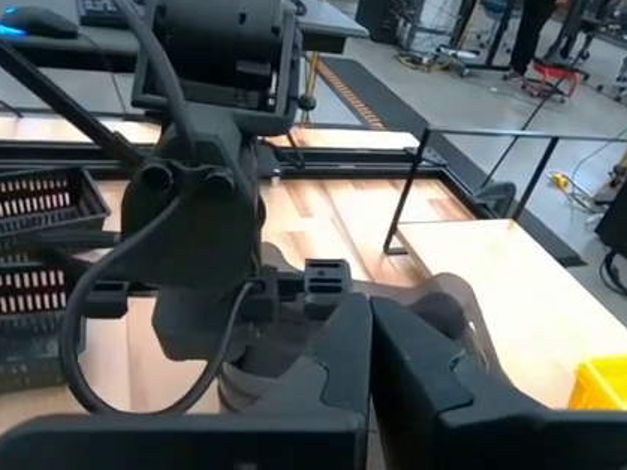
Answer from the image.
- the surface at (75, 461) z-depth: 0.04 m
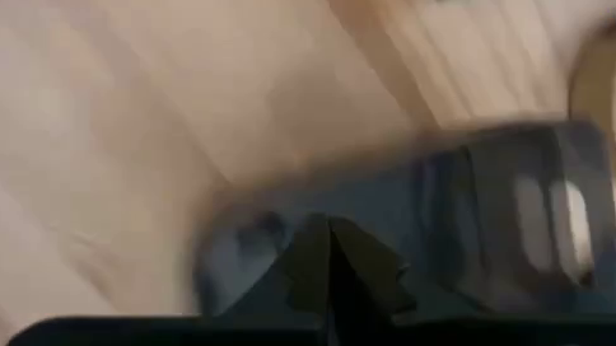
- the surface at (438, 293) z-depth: 0.07 m
